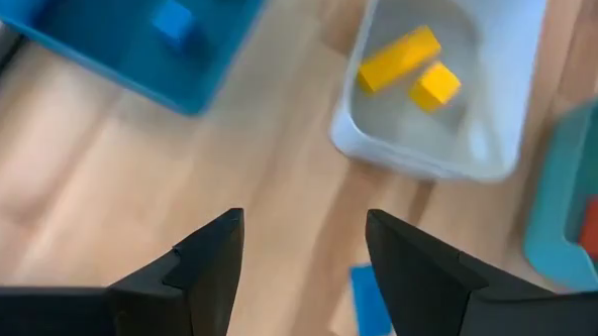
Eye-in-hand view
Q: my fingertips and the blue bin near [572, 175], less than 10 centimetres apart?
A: No.
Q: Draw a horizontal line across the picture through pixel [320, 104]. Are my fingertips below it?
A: Yes.
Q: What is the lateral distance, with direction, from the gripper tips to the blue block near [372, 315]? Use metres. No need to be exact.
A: 0.07 metres right, approximately.
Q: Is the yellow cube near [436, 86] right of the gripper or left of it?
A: It's right for the yellow cube near [436, 86].
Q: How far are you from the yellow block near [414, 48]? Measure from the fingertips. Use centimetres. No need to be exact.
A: Around 28 centimetres, I'd say.
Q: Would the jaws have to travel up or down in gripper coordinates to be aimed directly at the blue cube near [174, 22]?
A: For pointing at the blue cube near [174, 22], the required vertical shift in the tool frame is up.
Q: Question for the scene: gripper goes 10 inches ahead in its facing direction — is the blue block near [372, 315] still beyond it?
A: No.
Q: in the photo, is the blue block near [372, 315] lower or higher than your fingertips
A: In the photo, the blue block near [372, 315] appears lower than the fingertips.
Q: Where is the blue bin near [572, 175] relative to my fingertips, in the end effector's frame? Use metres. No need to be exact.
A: Measured from the fingertips in the gripper's frame, the blue bin near [572, 175] lies 0.25 metres right, 0.05 metres down and 0.17 metres forward.
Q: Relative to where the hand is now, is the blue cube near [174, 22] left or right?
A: Left, that's it.
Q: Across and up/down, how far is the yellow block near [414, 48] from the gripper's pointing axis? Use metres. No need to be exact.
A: It's 0.12 metres right and 0.06 metres up in the gripper's frame.
